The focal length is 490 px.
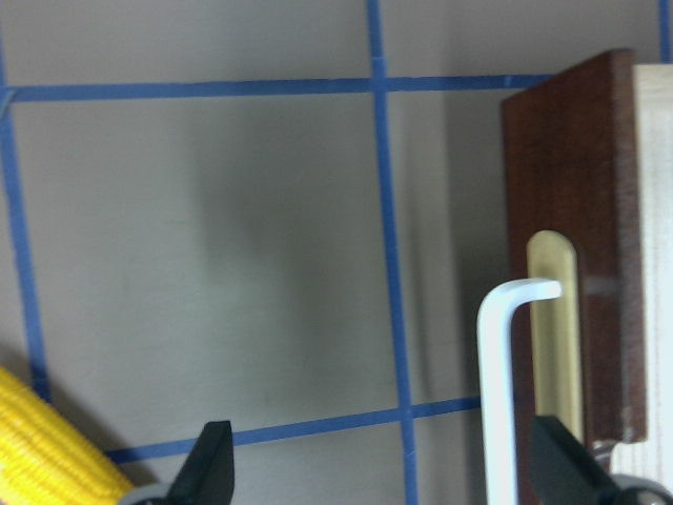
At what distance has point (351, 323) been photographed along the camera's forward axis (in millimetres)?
353

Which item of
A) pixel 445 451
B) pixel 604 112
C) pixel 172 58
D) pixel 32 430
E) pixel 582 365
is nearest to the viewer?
pixel 604 112

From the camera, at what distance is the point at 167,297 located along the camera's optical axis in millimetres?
325

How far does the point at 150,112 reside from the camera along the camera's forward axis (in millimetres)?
314

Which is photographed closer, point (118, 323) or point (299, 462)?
point (118, 323)

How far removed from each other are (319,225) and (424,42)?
0.496 feet

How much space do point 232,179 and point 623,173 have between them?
0.229 meters

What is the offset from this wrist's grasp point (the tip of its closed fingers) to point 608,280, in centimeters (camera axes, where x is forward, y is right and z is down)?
(3.9, 9.7, -4.7)

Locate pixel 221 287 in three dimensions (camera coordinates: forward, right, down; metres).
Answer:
(0.332, -0.080, 0.023)

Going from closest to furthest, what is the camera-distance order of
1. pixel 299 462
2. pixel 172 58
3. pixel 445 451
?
1. pixel 172 58
2. pixel 299 462
3. pixel 445 451

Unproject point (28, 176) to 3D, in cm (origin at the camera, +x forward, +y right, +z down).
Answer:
(30.2, -19.3, -4.9)

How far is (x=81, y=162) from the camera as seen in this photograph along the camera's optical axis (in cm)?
30.8

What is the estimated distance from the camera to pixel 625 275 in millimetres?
191

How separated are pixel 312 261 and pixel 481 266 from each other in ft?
0.423

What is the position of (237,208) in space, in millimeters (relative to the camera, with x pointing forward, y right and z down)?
(330, -69, -31)

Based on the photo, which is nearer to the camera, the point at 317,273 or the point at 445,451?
the point at 317,273

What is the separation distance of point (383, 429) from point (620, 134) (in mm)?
261

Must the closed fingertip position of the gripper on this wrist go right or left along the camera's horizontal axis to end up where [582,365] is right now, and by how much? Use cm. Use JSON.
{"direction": "right", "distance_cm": 9.6}

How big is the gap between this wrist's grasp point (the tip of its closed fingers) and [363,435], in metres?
0.214

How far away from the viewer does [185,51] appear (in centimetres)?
31.5

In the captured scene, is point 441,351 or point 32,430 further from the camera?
point 441,351

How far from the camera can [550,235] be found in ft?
0.757

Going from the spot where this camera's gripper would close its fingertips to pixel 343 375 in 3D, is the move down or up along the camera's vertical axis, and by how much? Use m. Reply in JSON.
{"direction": "down", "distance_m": 0.030}

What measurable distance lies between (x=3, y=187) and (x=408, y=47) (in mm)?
281

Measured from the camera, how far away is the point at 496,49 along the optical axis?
360 mm

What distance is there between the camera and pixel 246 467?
345 mm

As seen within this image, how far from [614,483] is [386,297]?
0.248 metres
